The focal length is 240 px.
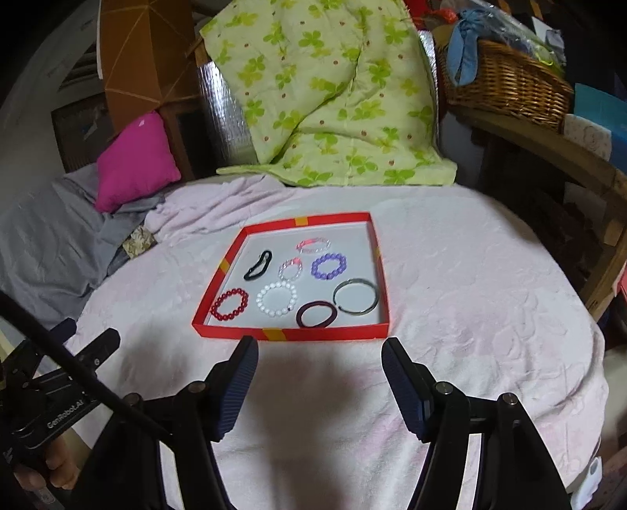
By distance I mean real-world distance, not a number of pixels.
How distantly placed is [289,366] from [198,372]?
0.12 metres

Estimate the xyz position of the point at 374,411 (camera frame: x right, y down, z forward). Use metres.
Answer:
(0.059, 0.142, 0.217)

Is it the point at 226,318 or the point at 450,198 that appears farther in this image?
the point at 450,198

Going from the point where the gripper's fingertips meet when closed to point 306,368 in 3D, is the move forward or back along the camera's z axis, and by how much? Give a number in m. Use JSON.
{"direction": "forward", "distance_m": 0.138}

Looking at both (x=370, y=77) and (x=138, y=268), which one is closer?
(x=138, y=268)

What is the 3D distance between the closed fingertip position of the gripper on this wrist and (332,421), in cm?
14.5

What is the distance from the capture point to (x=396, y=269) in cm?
37.3

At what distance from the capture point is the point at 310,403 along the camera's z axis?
23.5cm

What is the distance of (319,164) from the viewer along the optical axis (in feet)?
2.51

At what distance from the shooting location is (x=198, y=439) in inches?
2.02

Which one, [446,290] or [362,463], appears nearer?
[362,463]

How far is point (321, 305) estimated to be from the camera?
0.33 m

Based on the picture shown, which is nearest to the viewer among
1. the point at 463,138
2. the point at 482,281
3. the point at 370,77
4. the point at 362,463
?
the point at 362,463

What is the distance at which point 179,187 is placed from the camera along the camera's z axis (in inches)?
29.93

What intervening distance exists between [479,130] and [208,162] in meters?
1.22

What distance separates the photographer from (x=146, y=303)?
0.40 m

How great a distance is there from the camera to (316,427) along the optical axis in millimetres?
214

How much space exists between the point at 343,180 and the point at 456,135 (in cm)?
61.1

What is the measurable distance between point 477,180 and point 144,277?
132.3cm

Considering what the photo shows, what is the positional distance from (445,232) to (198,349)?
19.11 inches

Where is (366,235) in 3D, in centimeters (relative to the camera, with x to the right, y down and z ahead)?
(9.1, -7.5, 43.8)

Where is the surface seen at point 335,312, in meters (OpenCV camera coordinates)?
(0.024, 0.049, 0.319)

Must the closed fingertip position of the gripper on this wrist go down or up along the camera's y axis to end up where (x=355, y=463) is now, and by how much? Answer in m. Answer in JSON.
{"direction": "down", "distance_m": 0.145}

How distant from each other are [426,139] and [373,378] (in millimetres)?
871

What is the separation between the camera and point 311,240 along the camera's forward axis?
0.45 m

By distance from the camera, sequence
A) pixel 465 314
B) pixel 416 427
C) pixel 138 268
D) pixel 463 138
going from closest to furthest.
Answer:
pixel 416 427, pixel 465 314, pixel 138 268, pixel 463 138

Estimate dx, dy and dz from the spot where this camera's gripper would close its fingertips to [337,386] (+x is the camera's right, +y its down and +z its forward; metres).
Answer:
(0.021, 0.086, 0.117)
